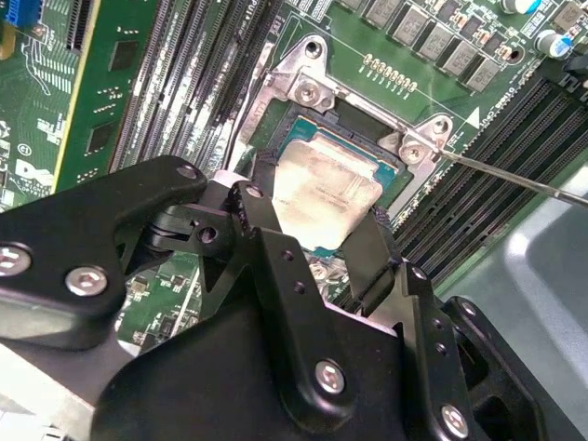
does the green board at (503, 86) exceed 21 centimeters in distance from the camera
=> No.
Which is at a greater distance from the camera, point (450, 251) or the flat silver-grey square cpu at (328, 183)?
=> point (450, 251)
depth of point (350, 149)
Answer in centimetres. Just the number.
=> 13.8
